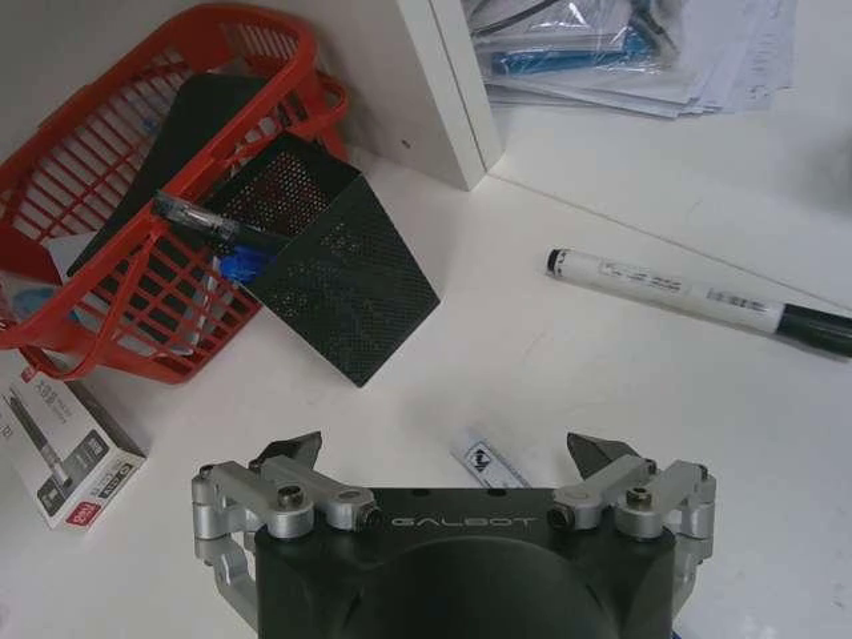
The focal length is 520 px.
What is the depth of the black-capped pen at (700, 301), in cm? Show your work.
Actual size ≈ 1.6 cm
Edge pixels: (697, 316), (705, 282)
Size in the image = √((705 - 697)² + (316 - 282)²) = 35 px
Depth = focal length × actual size / size in the image = 520 × 1.6 / 35 = 23.8 cm
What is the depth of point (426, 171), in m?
0.340
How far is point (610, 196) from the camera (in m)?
0.292
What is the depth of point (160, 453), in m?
0.307
